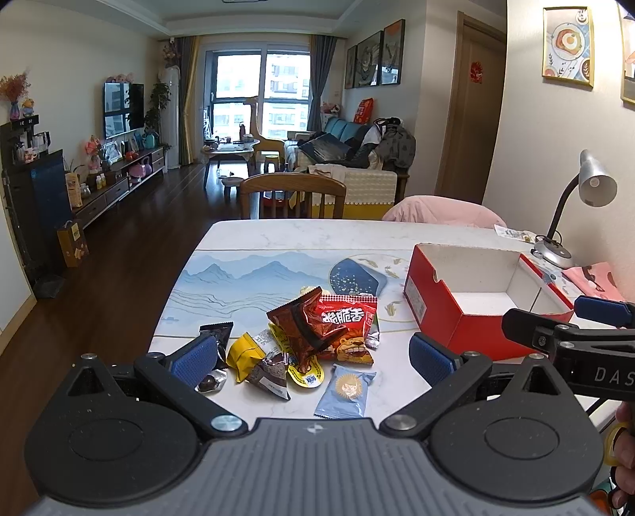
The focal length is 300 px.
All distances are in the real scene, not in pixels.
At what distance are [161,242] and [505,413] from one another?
2517mm

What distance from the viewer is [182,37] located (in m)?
3.390

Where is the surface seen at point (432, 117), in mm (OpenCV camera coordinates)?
(970, -1206, 2093)

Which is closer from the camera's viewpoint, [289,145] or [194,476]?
[194,476]

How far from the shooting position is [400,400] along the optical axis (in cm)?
36.0

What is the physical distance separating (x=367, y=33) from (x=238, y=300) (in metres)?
3.884

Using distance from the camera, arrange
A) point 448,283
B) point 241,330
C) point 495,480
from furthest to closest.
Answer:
1. point 448,283
2. point 241,330
3. point 495,480

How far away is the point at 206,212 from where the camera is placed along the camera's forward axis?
2800mm

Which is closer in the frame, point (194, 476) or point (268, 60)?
point (194, 476)

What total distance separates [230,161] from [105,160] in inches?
79.69

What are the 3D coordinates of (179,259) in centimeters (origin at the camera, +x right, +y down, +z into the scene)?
(-97.9, -3.8, 201.0)

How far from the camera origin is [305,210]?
7.166ft

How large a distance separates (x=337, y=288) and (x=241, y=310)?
19.3 centimetres

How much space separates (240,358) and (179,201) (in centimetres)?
312.1

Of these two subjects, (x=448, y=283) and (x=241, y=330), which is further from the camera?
(x=448, y=283)

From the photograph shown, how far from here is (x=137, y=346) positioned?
4.146 feet

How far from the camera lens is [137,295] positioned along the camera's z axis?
1593 mm

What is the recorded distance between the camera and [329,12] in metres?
2.974

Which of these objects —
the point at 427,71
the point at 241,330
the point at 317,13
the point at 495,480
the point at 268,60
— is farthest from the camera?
the point at 268,60

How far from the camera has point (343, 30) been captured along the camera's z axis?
332.6 cm

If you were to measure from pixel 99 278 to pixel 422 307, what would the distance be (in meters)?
2.071

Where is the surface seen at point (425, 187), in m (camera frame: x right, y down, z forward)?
(0.969, -0.676, 2.415)

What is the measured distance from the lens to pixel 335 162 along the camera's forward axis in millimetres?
2281
